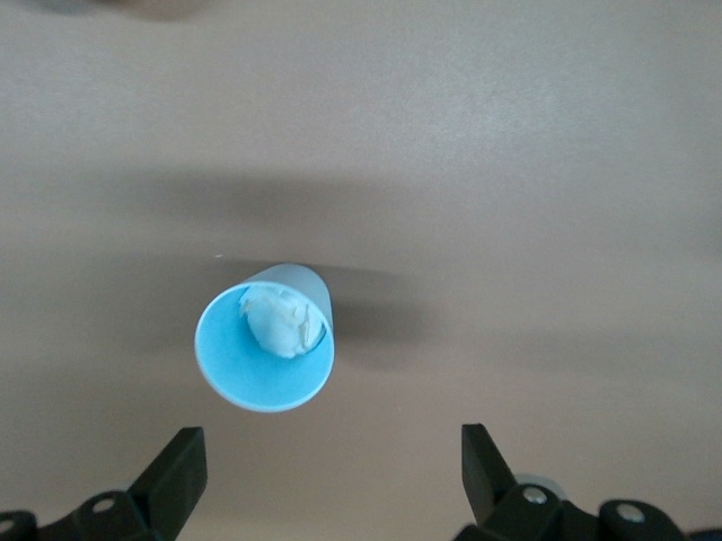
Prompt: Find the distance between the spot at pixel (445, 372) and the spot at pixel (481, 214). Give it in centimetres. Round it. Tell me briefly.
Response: Straight line: 12 cm.

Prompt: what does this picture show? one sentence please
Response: a light blue cup with a pale crumpled-looking item inside sits on a plain grayish-beige surface, with the black jaws of a gripper at the bottom edge.

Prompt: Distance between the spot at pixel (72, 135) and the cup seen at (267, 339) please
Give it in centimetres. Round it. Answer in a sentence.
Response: It's about 19 cm.

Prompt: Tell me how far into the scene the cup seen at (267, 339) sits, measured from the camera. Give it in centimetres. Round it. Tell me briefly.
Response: Approximately 30 cm.

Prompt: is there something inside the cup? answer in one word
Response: yes

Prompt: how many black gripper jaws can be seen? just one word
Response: two

